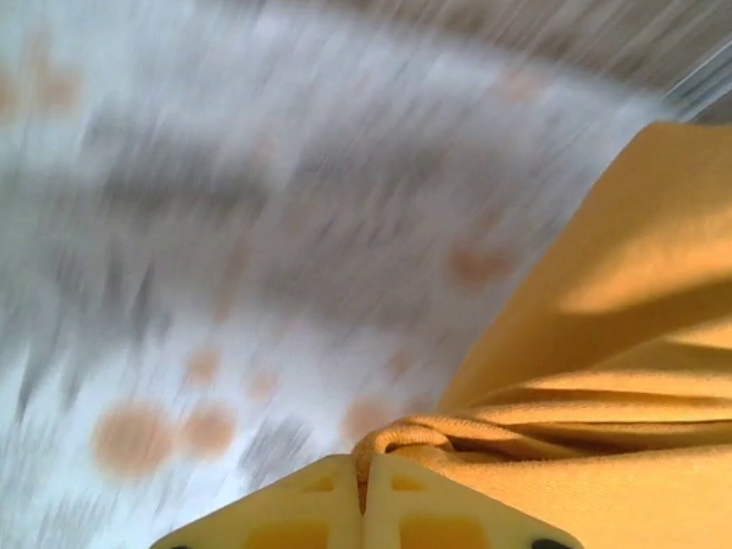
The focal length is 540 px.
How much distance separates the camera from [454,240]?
46.5cm

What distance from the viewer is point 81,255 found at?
317mm

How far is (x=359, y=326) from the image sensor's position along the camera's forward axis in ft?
1.261

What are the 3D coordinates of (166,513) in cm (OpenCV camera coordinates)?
(-10.5, 12.6, 27.9)

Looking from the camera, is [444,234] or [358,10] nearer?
[444,234]

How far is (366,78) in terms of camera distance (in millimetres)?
507

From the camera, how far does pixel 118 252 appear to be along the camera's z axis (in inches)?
12.94

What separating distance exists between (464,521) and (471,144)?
49.8 cm

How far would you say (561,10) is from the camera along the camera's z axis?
2.054ft

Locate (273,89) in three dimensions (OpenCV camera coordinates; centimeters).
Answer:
(-7.6, -15.2, 44.7)

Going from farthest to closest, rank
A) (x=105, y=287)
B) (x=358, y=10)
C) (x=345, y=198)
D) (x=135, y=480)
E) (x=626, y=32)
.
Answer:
1. (x=626, y=32)
2. (x=358, y=10)
3. (x=345, y=198)
4. (x=105, y=287)
5. (x=135, y=480)

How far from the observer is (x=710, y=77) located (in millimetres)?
785

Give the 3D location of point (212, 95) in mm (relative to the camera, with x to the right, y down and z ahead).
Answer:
(-118, -138, 415)

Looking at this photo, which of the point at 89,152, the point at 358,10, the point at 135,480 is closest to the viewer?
the point at 135,480

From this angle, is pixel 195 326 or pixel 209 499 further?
pixel 195 326

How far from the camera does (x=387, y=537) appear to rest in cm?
6.5

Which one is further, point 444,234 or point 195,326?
point 444,234

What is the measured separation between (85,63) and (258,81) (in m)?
0.129

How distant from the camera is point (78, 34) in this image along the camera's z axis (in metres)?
0.385

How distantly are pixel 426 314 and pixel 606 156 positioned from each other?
0.364m

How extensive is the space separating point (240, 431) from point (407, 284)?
171 millimetres

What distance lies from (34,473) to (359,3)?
0.500 metres

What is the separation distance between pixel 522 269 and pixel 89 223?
0.350 metres
